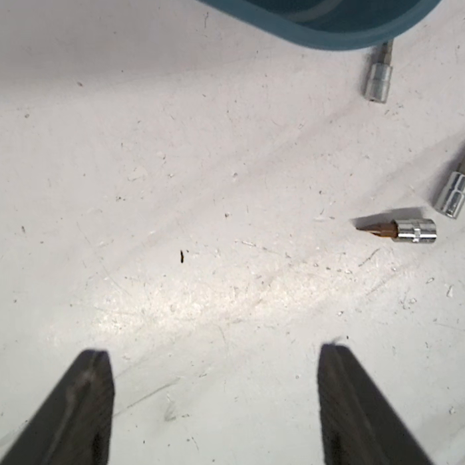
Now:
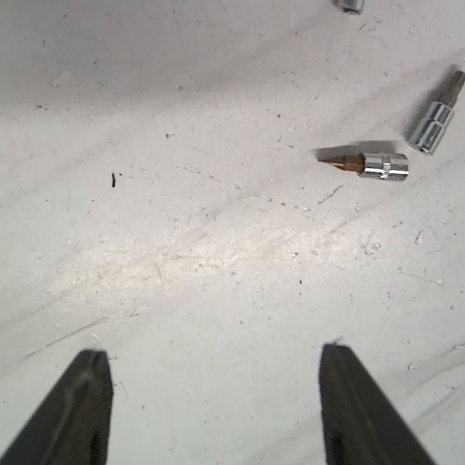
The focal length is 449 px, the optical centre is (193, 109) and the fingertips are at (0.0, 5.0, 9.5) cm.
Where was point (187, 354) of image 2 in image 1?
[250, 409]
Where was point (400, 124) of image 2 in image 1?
[425, 192]
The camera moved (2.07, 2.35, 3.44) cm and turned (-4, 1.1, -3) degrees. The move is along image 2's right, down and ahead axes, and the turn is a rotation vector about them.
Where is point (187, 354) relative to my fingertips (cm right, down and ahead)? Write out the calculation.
Match in image 1: (250, 409)
Lens distortion: small
Without the rotation = (250, 409) rotated by (4, -1.1, 3) degrees = (225, 367)
Disparity in x = 225 − 187 = 38 px
Pixels from centre = 225 − 193 = 32 px
Depth = (focal length × move right − pixels from centre × move ahead) ÷ disparity = (449 × 2.07 − 32 × 3.44) ÷ 38 = (929.43 − 110.08) ÷ 38 = 819.35 ÷ 38 = 21.6 cm
Right of the camera ≈ -0.3 cm
Down from the camera ≈ 11.1 cm
From the fingertips = (right, down, depth) − fingertips = (-0.3, 11.1, 21.6) − (0.0, 5.0, 9.5) = (-0.3, 6.1, 12.1) cm
Between the fingers? no
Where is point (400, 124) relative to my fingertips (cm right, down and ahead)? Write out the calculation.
Match in image 1: (425, 192)
Lens distortion: small, but non-square pixels can throw off triangulation
Depth ≈ 20.2 cm
Right of the camera = (x − centre x) × depth ÷ focal length = (400 − 193) × 20.2 ÷ 449 = 9.3 cm
Down from the camera = (y − centre y) × depth ÷ focal length = (124 − 109) × 20.2 ÷ 449 = 0.7 cm
From the fingertips = (right, down, depth) − fingertips = (9.3, 0.7, 20.2) − (0.0, 5.0, 9.5) = (9.3, -4.3, 10.7) cm
Between the fingers? no
